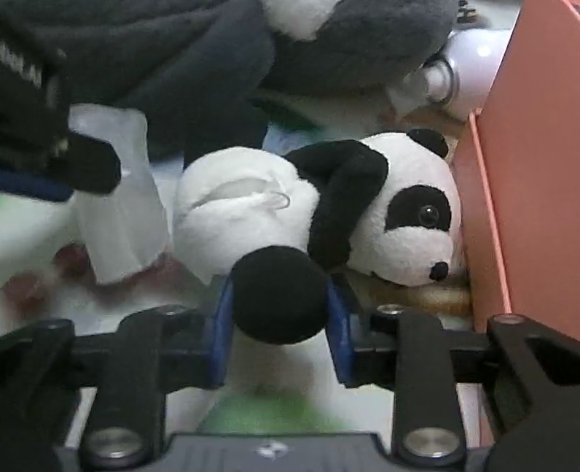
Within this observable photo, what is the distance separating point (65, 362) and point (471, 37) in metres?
0.303

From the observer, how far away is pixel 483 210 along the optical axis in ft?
0.760

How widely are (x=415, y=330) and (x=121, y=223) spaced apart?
0.412 feet

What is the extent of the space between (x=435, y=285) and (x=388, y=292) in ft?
0.106

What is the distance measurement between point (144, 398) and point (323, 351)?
5.49 inches

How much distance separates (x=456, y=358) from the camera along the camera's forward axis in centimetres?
8.9

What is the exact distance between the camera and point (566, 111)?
0.574 ft

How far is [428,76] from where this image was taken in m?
0.297

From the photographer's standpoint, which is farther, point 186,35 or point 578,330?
point 186,35

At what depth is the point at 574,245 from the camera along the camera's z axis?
0.155 metres

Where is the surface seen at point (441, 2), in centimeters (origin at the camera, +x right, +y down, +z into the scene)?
(8.3, -12.3, 26.4)

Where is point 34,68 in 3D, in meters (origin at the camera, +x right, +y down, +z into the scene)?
(-0.054, -0.034, 0.102)

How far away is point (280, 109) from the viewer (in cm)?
29.7

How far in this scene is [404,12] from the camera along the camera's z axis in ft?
0.821

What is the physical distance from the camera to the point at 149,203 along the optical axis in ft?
0.651

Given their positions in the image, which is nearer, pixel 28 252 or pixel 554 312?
pixel 554 312

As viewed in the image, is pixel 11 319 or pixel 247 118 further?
pixel 247 118

